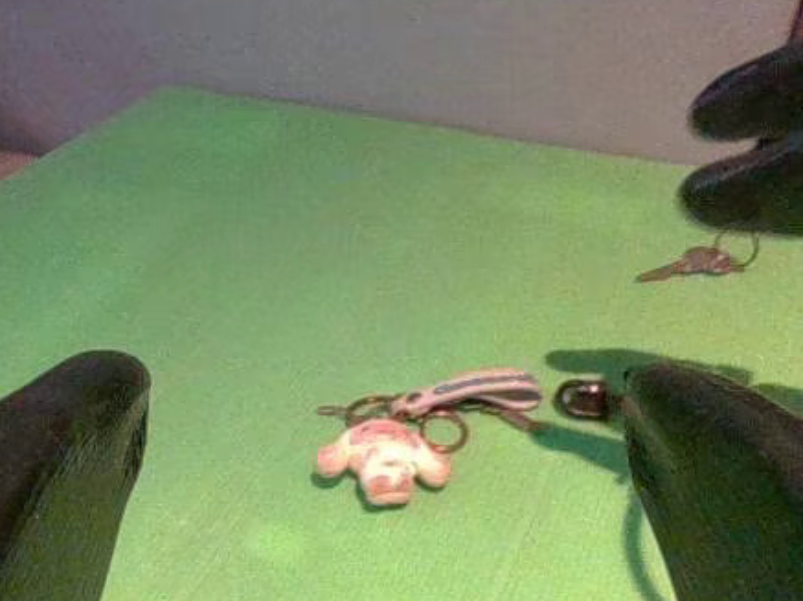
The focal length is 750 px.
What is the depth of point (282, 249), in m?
0.47
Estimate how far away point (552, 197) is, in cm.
50.1
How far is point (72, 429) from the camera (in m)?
0.07
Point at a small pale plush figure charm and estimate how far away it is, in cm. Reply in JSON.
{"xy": [388, 456], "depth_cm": 32.2}
